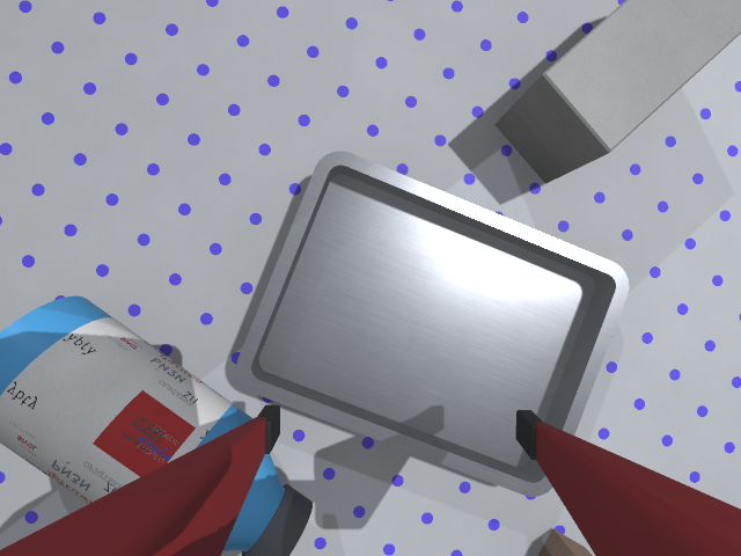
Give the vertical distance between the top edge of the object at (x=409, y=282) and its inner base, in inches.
0.6
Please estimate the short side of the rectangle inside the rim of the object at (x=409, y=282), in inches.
3.9
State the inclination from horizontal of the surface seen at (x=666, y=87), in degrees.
0
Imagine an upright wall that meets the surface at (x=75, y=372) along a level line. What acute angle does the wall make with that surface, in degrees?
53
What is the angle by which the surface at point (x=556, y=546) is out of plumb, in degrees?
0
